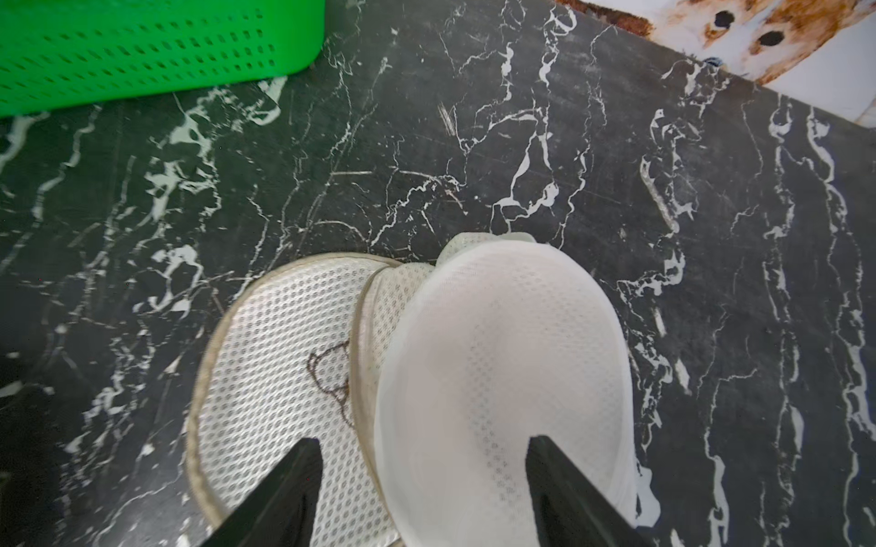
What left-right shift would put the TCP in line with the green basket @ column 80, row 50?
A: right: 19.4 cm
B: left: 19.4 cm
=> B
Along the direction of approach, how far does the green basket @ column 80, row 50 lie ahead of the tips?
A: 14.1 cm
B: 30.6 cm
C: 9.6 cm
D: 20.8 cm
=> A
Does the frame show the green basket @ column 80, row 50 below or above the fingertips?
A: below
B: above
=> B
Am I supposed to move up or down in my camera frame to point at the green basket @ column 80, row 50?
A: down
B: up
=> B
